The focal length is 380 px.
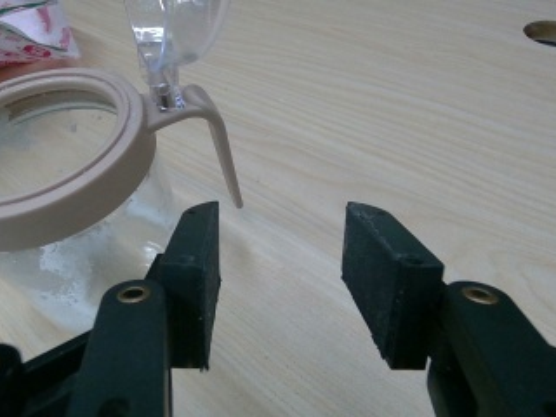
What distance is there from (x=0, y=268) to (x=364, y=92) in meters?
0.255

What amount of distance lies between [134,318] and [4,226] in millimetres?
68

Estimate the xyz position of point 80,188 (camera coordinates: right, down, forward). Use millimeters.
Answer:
(-57, -6, 104)

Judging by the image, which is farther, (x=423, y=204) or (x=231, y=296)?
(x=423, y=204)

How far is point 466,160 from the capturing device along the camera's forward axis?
241 millimetres

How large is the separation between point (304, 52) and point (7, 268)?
0.285 meters

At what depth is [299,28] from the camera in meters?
0.360

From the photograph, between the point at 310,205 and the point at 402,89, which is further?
the point at 402,89

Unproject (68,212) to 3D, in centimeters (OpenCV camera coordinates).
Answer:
(-6.1, 0.1, 10.5)

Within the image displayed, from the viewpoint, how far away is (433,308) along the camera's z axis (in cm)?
7.6

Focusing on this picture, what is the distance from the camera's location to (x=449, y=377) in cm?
7.1

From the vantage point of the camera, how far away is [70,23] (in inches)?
15.11

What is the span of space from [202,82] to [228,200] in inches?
5.21

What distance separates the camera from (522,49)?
0.325 m

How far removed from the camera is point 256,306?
17.9 cm

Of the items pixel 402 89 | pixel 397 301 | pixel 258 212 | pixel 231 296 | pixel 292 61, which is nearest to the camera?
pixel 397 301

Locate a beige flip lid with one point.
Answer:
(30,172)

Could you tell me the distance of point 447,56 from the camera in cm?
32.1
